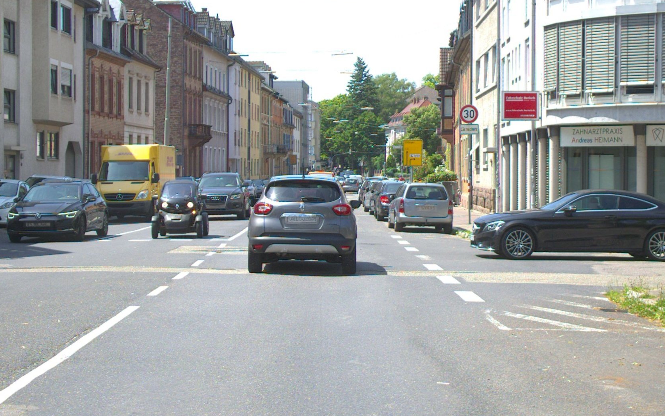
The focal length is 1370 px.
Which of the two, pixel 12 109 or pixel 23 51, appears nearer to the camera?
pixel 12 109

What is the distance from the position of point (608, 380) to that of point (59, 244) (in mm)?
20236

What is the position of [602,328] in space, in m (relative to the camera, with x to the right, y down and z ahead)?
(2.75, 1.22, 14.01)

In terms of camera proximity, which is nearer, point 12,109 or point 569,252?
point 569,252

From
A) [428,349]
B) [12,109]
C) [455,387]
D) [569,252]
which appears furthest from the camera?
[12,109]

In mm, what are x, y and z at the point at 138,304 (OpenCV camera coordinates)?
(-2221, 1101, 15706)

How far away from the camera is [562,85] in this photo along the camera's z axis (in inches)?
1405

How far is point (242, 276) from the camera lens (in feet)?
66.4

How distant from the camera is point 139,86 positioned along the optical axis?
76454mm

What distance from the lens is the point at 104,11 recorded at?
222 ft

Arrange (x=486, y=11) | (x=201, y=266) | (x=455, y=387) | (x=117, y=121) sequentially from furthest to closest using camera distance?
(x=117, y=121) → (x=486, y=11) → (x=201, y=266) → (x=455, y=387)

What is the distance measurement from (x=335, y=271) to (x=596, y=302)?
5780 millimetres

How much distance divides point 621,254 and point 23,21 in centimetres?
3358

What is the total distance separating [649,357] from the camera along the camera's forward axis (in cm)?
1176

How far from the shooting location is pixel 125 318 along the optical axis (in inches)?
561

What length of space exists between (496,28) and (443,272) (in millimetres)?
34743

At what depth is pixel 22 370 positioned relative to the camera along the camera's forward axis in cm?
1047

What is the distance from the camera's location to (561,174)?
35900 millimetres

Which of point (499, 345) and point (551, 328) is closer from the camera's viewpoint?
point (499, 345)

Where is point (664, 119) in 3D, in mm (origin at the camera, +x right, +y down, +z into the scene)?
(8198, -2162, 33872)

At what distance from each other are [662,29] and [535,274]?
1276 centimetres

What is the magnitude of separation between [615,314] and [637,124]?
64.7ft

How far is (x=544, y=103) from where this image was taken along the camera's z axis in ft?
122
